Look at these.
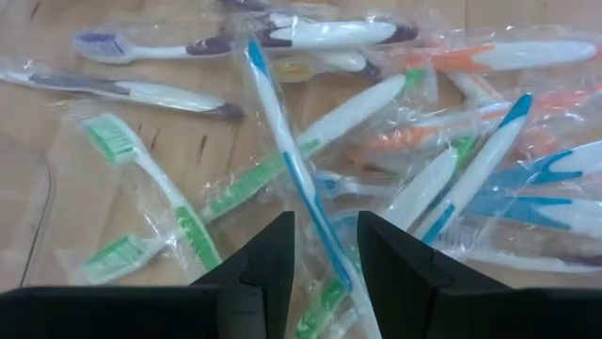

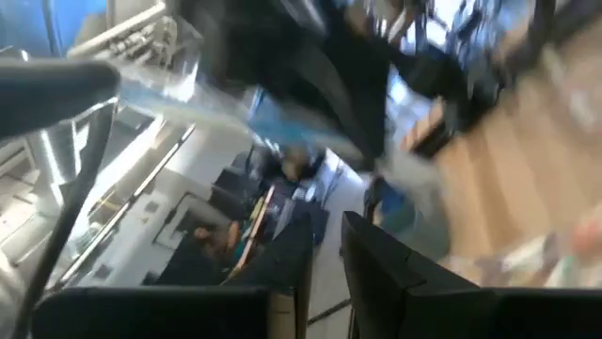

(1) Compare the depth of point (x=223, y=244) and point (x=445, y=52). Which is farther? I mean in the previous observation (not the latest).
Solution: point (x=445, y=52)
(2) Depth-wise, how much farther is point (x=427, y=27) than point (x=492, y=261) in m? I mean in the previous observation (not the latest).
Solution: 0.039 meters
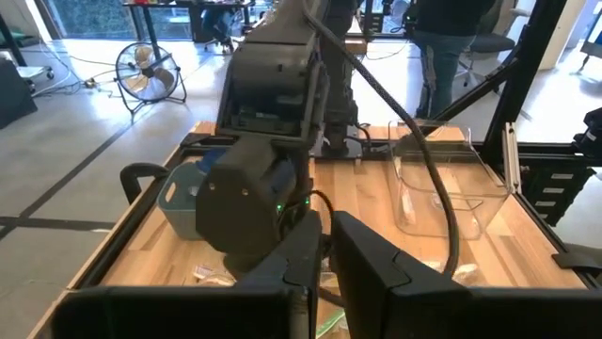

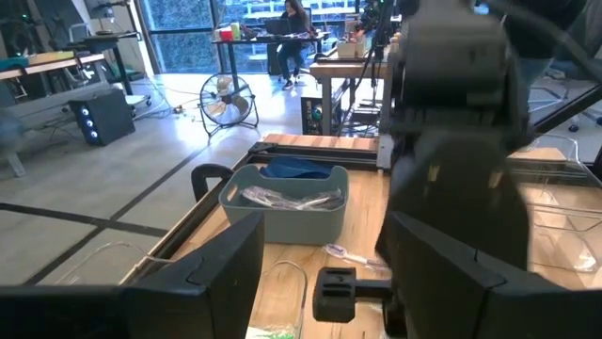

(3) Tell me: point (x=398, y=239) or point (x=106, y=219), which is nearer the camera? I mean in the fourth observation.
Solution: point (x=398, y=239)
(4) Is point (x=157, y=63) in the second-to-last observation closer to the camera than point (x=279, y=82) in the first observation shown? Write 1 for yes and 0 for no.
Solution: 0
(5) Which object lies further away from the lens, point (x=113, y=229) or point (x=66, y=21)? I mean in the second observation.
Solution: point (x=113, y=229)
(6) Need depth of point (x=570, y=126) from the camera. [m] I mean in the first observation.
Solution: 0.166 meters
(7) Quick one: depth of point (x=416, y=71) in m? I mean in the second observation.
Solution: 0.562 meters
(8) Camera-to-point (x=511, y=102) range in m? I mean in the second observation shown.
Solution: 0.524 meters
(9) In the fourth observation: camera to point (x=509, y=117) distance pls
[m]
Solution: 0.171 meters
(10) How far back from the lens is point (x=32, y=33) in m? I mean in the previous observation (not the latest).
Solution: 4.102 meters
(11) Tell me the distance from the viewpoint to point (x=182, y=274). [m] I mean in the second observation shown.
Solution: 3.509 meters
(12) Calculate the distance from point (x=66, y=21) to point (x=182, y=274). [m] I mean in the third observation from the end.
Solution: 2.679 meters
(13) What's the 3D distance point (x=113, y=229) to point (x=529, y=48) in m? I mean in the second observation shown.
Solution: 4.148 meters
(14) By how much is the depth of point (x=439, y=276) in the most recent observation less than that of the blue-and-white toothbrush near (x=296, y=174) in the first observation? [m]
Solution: 0.058 meters
